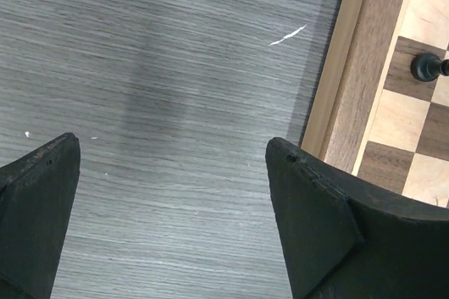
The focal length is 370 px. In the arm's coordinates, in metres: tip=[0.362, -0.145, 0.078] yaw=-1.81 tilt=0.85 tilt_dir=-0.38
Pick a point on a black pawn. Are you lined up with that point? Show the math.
Black pawn: pixel (428, 67)
Going straight down, the gripper lands at: (156, 130)
Error right in the image ~ 0.142 m
Error up in the image ~ 0.036 m
Image right, in the arm's axes = (cos(yaw), sin(yaw)) = (cos(-1.81), sin(-1.81)) = (-0.237, -0.972)
Image up, in the arm's axes = (-sin(yaw), cos(yaw)) = (0.972, -0.237)
Move = error right * image right + error up * image up = 0.142 * (-0.237, -0.972) + 0.036 * (0.972, -0.237) = (0.001, -0.147) m
Target = tip + move = (0.362, -0.145) + (0.001, -0.147) = (0.363, -0.292) m
Length of the move = sqrt(0.001**2 + (-0.147)**2) = 0.147 m
Lined up (within 0.02 m)? 0.147 >= 0.02, so no
